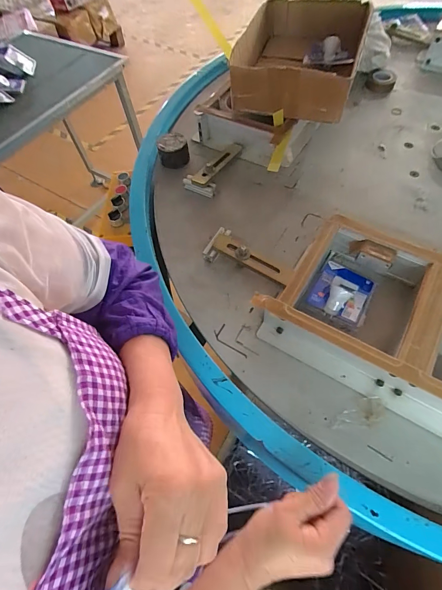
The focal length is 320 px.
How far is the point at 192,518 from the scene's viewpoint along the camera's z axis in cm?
20.3

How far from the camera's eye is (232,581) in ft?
0.943

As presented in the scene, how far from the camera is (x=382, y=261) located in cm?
44.4

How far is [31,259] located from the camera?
0.813 ft

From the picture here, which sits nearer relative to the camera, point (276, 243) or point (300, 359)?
point (300, 359)

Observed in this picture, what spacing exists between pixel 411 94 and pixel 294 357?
73.8 cm

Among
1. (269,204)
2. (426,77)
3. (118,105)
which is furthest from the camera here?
(118,105)

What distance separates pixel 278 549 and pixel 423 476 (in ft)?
0.635

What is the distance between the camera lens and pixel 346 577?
87.5 cm

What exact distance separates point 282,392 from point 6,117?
4.245 ft

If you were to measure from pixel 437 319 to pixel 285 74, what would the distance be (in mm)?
441

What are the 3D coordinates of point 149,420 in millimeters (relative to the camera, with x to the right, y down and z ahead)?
(-53, 93, 240)

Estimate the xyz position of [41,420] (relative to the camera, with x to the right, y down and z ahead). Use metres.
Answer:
(-0.113, 0.079, 0.202)

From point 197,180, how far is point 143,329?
37.8 centimetres

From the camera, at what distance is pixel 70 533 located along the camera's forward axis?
0.652ft

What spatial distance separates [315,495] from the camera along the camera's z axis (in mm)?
310

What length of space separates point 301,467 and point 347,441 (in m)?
0.068

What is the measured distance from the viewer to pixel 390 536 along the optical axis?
0.324 meters

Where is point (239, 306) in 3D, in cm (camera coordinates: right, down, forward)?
(2.7, 1.7, 48.8)

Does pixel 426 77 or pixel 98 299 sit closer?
pixel 98 299

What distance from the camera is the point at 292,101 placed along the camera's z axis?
56.5 centimetres

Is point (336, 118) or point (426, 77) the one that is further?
point (426, 77)

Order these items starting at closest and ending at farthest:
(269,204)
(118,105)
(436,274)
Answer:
1. (436,274)
2. (269,204)
3. (118,105)
